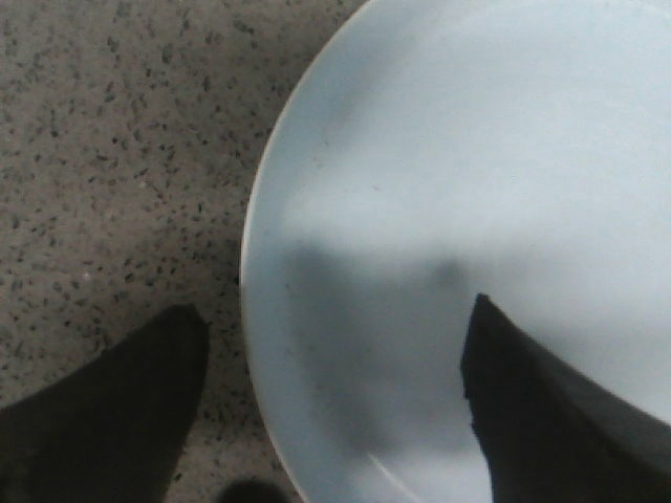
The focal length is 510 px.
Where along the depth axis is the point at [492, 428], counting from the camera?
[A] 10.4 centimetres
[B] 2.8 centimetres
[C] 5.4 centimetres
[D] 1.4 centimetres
[A] 10.4 centimetres
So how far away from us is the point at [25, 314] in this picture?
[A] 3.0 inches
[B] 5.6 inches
[B] 5.6 inches
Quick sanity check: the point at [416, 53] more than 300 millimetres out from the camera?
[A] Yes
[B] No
[B] No
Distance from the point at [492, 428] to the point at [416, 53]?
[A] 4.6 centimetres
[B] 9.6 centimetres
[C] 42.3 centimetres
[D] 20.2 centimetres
[B] 9.6 centimetres
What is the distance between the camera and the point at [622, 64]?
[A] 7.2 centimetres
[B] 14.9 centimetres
[B] 14.9 centimetres
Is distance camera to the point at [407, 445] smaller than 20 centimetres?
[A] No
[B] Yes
[B] Yes
